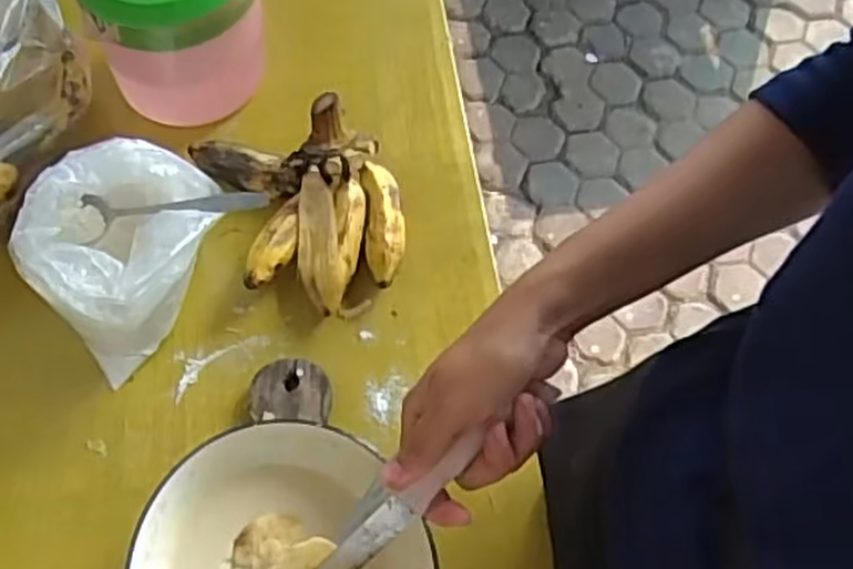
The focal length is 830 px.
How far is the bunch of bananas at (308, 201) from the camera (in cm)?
62.4
